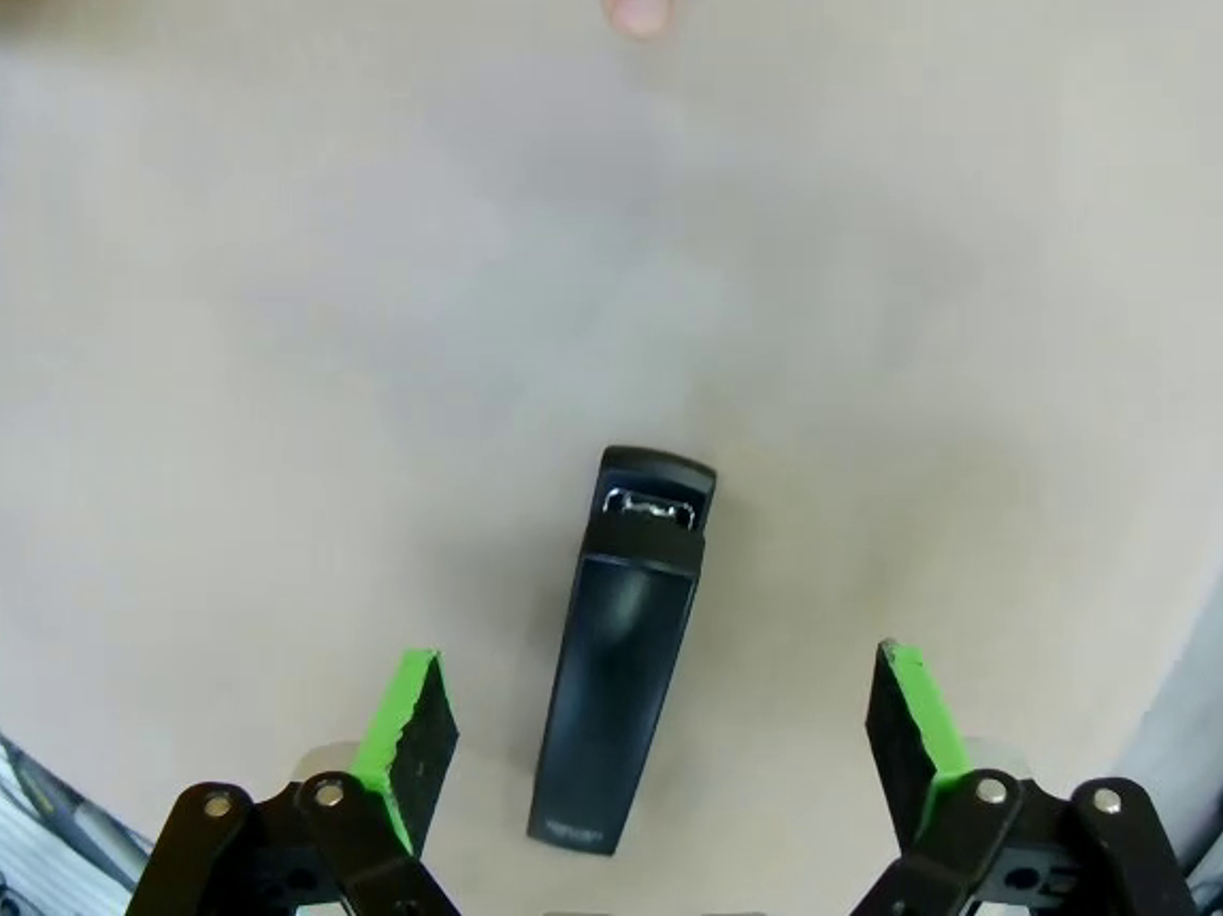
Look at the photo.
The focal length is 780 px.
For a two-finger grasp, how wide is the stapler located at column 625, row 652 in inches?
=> 1.0in.
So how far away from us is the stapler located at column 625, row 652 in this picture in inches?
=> 6.8in.
